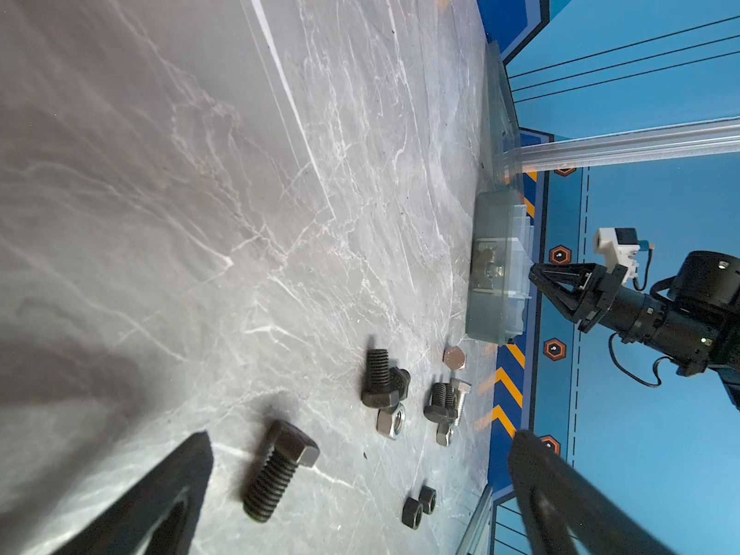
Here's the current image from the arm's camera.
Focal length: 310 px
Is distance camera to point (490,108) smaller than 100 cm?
yes

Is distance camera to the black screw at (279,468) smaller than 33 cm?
yes

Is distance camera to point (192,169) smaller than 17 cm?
yes

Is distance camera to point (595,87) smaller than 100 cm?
yes

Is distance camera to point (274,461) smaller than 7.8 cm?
no

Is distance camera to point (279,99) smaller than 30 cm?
yes

